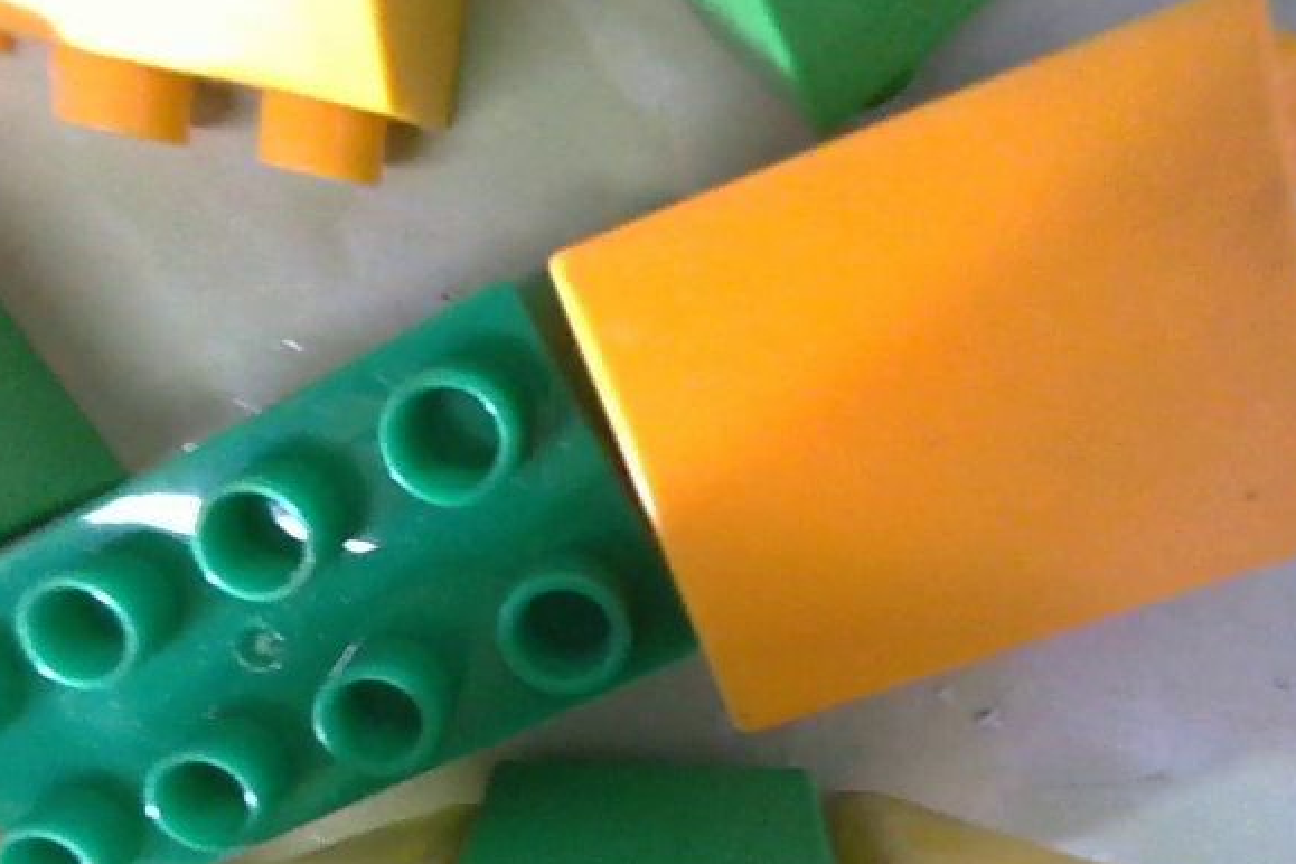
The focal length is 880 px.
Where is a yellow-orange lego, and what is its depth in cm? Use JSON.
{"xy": [968, 383], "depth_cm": 4.9}
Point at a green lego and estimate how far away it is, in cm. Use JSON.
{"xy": [406, 565], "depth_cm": 6.7}
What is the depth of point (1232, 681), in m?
0.087
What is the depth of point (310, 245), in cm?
7.9
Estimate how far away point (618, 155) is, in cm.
7.5
